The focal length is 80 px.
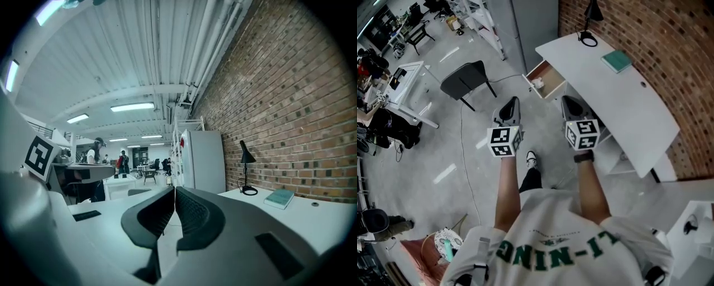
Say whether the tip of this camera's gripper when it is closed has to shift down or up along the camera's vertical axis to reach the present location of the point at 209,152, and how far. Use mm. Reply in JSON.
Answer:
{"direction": "down", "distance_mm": 65}

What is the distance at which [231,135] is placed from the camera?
3.424ft

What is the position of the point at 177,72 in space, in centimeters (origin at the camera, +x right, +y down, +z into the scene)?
(1.5, -154.7, 149.5)

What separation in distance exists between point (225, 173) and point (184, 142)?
80.6 centimetres

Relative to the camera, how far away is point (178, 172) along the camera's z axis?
8.196 ft

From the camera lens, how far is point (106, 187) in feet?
3.418

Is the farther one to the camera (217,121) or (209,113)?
(209,113)

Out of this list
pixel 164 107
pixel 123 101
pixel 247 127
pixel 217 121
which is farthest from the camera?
pixel 164 107

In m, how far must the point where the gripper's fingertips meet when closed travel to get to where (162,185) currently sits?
3.625

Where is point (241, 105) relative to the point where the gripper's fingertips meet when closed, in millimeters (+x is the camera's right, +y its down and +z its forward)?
(763, -511, 694)

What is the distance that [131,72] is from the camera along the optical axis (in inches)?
52.01

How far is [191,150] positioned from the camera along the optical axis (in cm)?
108.9

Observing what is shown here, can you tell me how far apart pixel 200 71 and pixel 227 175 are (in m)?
1.745

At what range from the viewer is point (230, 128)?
1.043 meters

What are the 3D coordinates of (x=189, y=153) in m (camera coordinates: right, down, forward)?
(0.160, 0.125, 1.078)

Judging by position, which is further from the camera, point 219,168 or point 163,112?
point 163,112

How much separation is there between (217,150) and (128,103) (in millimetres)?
2194

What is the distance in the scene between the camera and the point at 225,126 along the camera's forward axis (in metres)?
1.132

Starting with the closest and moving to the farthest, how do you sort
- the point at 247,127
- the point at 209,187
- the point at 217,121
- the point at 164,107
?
the point at 247,127 < the point at 209,187 < the point at 217,121 < the point at 164,107

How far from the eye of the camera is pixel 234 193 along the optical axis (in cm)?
65.8

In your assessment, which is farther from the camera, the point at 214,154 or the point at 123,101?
the point at 123,101

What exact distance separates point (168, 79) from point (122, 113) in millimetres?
2114

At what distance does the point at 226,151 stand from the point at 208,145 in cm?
32.7

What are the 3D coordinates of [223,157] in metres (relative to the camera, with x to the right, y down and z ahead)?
(0.677, 0.198, 1.132)

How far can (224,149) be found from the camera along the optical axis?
4.018 feet

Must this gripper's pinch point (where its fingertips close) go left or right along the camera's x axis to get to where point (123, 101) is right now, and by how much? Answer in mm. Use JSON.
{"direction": "left", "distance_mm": 1598}

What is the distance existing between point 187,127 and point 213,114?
686mm
